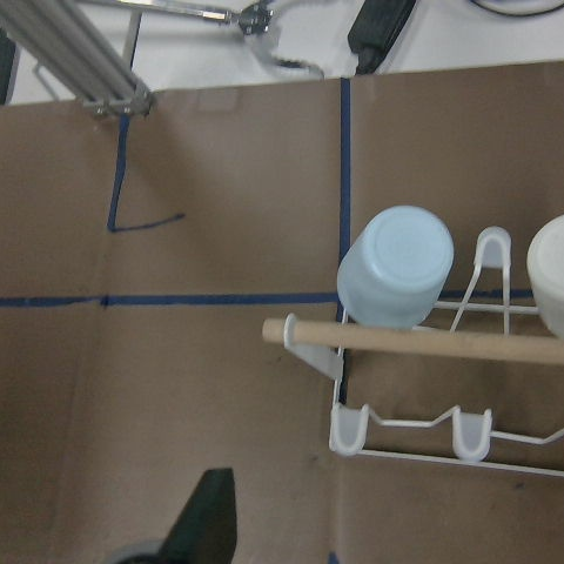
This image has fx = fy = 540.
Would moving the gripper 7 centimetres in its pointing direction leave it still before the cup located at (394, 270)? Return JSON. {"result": true}
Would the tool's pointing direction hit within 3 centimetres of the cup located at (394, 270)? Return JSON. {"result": false}
